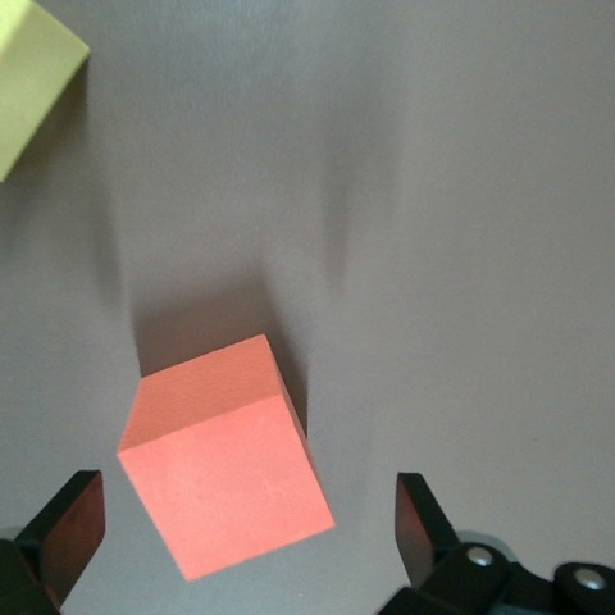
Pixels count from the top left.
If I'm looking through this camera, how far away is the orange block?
172 millimetres
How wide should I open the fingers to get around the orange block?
62 millimetres
